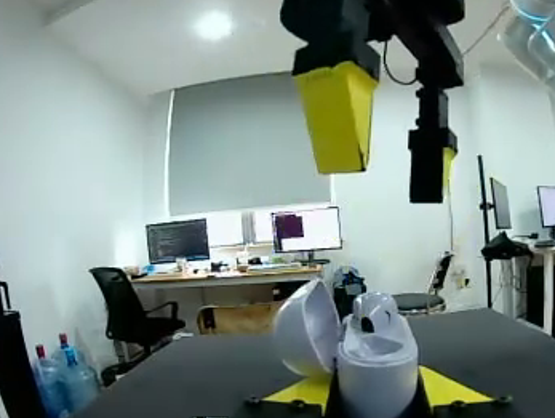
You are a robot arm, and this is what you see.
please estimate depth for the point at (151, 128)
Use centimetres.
329.5 cm

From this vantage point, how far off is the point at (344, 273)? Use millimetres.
2553 mm

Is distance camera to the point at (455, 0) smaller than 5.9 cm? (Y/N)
N

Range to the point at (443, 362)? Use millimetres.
371 mm

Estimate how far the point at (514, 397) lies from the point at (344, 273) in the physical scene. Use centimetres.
235.4 cm

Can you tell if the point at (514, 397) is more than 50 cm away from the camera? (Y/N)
N

